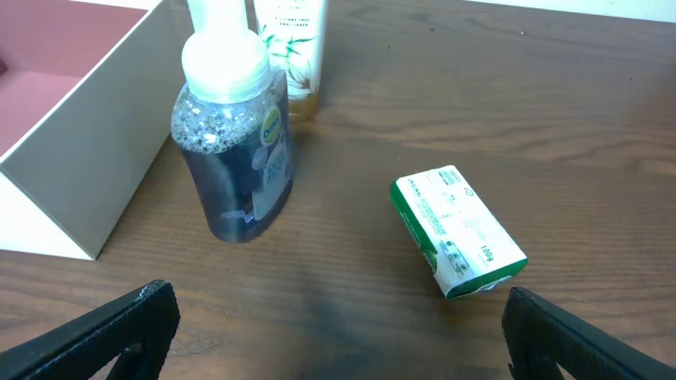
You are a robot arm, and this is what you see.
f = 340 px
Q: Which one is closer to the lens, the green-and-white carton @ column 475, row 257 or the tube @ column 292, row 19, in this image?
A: The green-and-white carton, I think.
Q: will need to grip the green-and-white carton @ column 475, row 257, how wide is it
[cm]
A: Around 5.5 cm across.
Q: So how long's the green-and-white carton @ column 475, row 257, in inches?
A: Around 3.6 in, longest side.
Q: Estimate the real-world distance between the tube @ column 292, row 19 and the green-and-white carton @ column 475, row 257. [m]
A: Straight line: 0.209 m.
